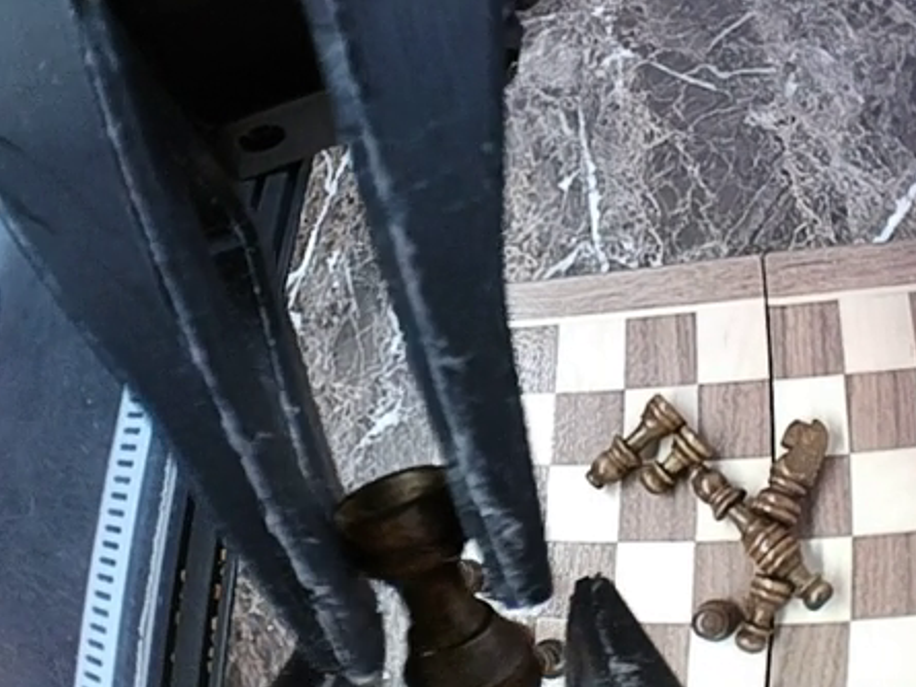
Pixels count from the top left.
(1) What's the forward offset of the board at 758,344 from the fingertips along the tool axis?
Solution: 6.2 inches.
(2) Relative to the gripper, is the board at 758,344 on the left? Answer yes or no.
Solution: No.
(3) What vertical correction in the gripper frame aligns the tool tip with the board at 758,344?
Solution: 2.2 inches down.
